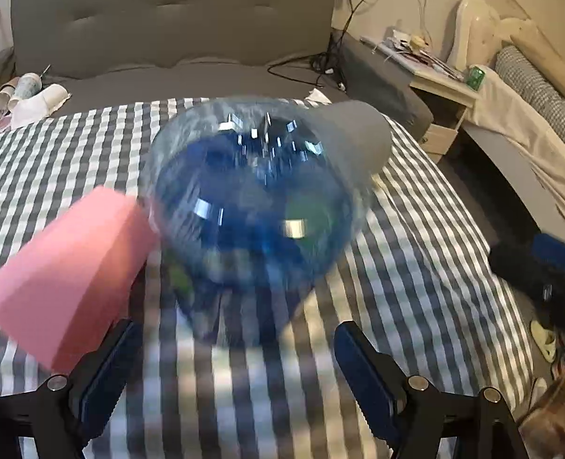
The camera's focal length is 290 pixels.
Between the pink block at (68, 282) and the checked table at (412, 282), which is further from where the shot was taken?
The checked table
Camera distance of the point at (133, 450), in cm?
9.6 cm
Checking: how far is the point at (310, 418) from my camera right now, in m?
0.129 m
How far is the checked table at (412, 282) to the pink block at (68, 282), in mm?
213 mm
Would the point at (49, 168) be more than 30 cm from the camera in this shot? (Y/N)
N
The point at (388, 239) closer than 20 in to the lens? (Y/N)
Y
